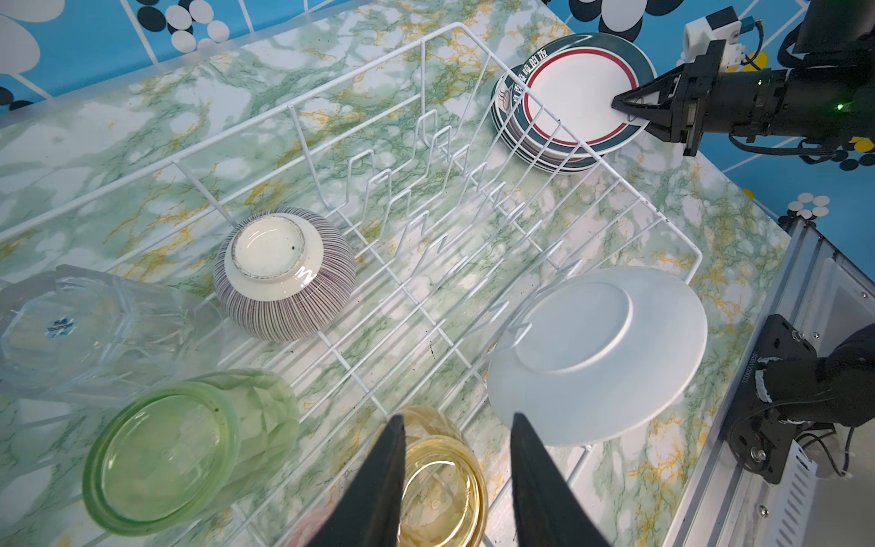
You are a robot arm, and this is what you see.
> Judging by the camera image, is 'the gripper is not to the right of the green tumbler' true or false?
False
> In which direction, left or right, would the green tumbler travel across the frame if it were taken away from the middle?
Left
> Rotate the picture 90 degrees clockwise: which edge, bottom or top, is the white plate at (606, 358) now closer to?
Bottom
